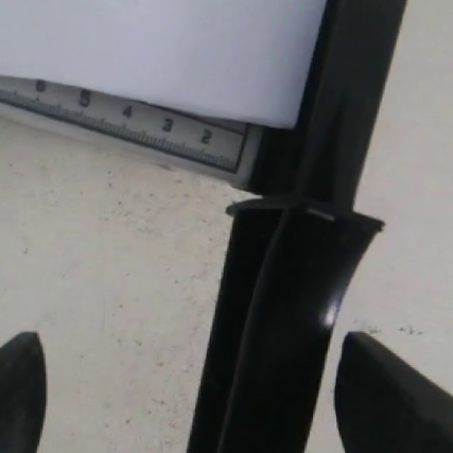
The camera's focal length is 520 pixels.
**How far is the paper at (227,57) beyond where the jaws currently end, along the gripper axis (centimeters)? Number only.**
2.8

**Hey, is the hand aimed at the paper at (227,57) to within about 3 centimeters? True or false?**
false

